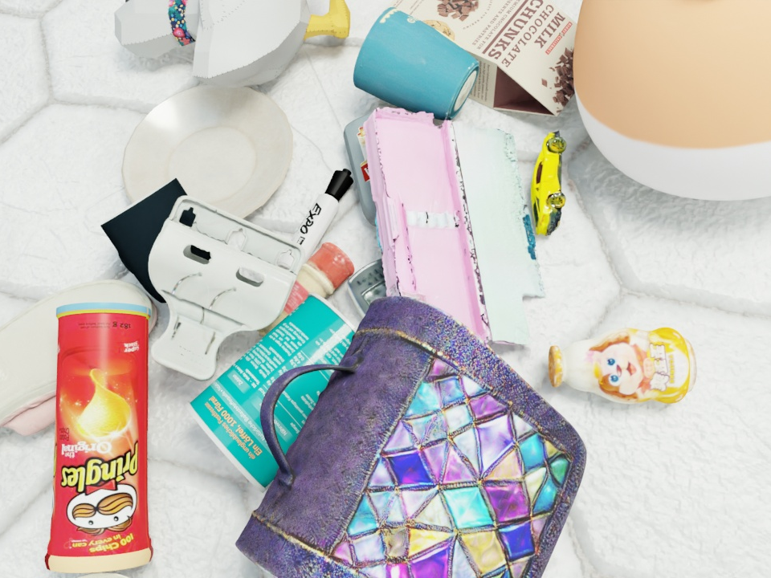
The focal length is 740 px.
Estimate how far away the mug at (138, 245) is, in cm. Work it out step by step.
Endpoints: (112, 218), (165, 301)
Physical size: about 9.7 cm
Apparent size = sqrt((165 - 112)^2 + (301 - 218)^2) = 98 px
Depth = focal length * physical size / apparent size = 740 * 9.7 / 98 = 73.2 cm
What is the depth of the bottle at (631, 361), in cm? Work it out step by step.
Endpoints: (548, 365), (696, 365)
Physical size: about 12.2 cm
Apparent size = 696 - 548 = 148 px
Depth = focal length * physical size / apparent size = 740 * 12.2 / 148 = 61.0 cm
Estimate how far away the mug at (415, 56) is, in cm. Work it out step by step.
Endpoints: (364, 40), (470, 93)
Physical size: about 12.0 cm
Apparent size = sqrt((470 - 364)^2 + (93 - 40)^2) = 119 px
Depth = focal length * physical size / apparent size = 740 * 12.0 / 119 = 74.6 cm
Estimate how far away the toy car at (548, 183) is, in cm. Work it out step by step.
Endpoints: (548, 133), (547, 235)
Physical size: about 9.7 cm
Apparent size = sqrt((548 - 547)^2 + (235 - 133)^2) = 102 px
Depth = focal length * physical size / apparent size = 740 * 9.7 / 102 = 70.4 cm
